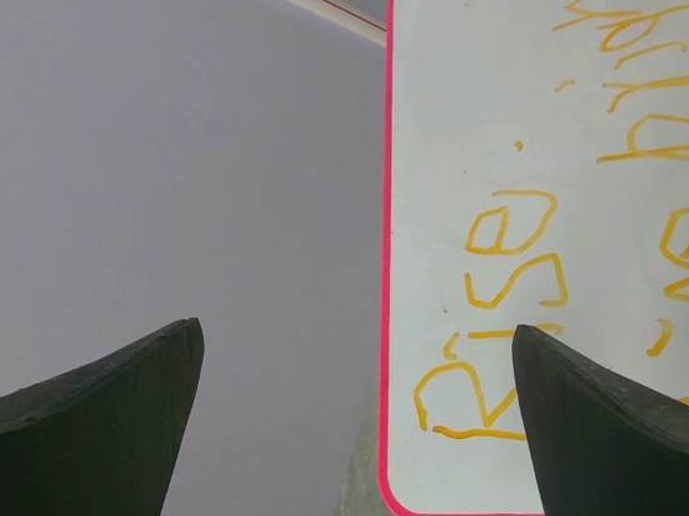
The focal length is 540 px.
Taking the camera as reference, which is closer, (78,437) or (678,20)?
(78,437)

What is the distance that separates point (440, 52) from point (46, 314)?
48.0 centimetres

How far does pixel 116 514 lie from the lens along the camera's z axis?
0.102 meters

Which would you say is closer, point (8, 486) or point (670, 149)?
point (8, 486)

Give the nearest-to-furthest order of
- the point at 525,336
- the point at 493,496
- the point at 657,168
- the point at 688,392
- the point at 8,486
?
the point at 8,486, the point at 525,336, the point at 688,392, the point at 493,496, the point at 657,168

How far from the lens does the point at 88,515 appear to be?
93 mm

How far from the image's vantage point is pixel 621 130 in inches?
11.57

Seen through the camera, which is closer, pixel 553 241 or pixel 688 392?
pixel 688 392

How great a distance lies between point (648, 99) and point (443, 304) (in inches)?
6.46

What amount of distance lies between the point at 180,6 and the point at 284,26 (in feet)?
0.371

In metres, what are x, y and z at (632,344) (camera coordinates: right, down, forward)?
(0.137, 0.041, 0.245)

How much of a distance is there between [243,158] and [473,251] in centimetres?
38.9

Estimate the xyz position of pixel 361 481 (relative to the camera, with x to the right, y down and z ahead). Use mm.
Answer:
(23, 288, 681)

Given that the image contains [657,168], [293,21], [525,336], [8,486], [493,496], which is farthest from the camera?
[293,21]

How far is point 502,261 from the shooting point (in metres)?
0.299

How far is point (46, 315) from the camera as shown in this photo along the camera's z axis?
585mm

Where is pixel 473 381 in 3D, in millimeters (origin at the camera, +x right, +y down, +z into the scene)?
(69, 66, 279)

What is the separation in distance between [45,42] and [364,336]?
0.483 metres

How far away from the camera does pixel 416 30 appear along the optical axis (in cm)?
42.0

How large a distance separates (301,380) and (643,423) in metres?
0.641

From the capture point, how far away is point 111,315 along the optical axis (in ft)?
1.991

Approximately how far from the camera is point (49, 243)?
575 millimetres

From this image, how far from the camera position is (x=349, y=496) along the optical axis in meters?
0.704
